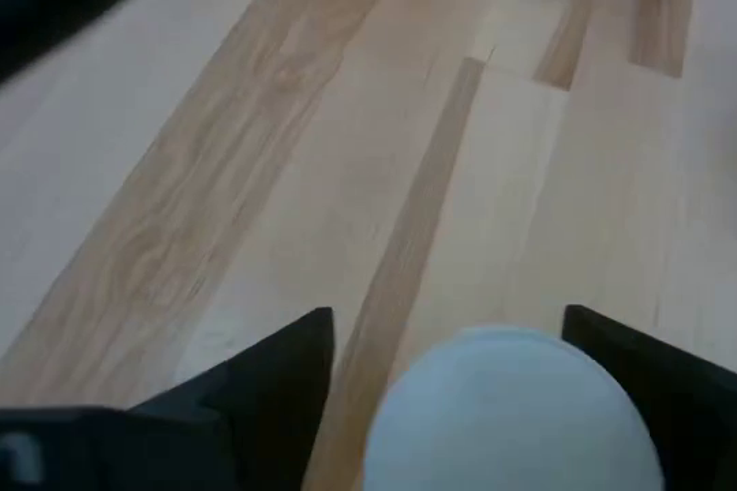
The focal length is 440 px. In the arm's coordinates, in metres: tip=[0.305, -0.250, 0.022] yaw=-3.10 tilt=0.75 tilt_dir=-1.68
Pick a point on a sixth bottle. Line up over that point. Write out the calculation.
Sixth bottle: pixel (508, 411)
Going straight down, the gripper lands at: (431, 349)
Error right in the image ~ 0.000 m
Error up in the image ~ -0.021 m
Image right, in the arm's axes = (cos(yaw), sin(yaw)) = (cos(-3.10), sin(-3.10)) = (-0.999, -0.042)
Image up, in the arm's axes = (-sin(yaw), cos(yaw)) = (0.042, -0.999)
Move = error right * image right + error up * image up = 0.000 * (-0.999, -0.042) + (-0.021) * (0.042, -0.999) = (-0.001, 0.021) m
Goal = tip + move = (0.305, -0.250) + (-0.001, 0.021) = (0.304, -0.229) m
Distance to move = sqrt((-0.001)**2 + 0.021**2) = 0.021 m
Lined up before moving (within 0.02 m)? 0.021 >= 0.02, so no
